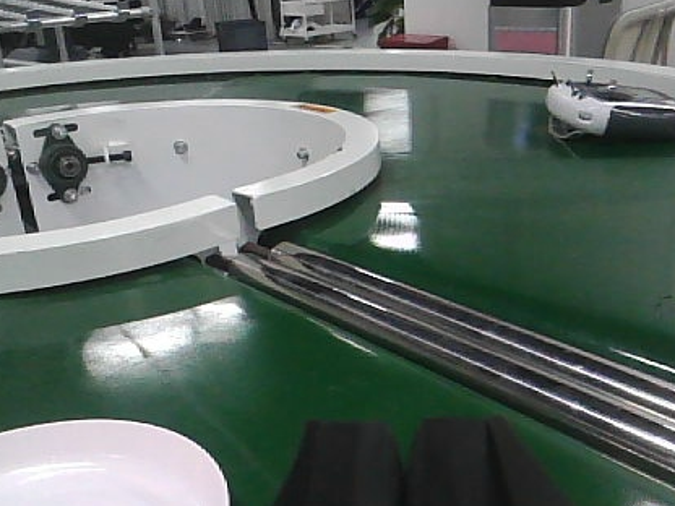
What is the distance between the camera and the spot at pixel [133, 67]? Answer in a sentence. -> The distance from the camera to the spot at pixel [133, 67] comes out to 1.670 m.
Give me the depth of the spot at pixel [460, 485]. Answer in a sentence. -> The range from the camera to the spot at pixel [460, 485] is 0.098 m.
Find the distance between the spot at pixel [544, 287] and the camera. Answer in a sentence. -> The range from the camera to the spot at pixel [544, 287] is 0.575 m.
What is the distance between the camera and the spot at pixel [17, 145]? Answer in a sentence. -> The spot at pixel [17, 145] appears at a camera distance of 1.090 m.
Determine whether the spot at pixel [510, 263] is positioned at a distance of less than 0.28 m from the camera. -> no
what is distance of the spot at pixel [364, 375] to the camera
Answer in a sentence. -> From where the picture was taken, the spot at pixel [364, 375] is about 0.478 m away.
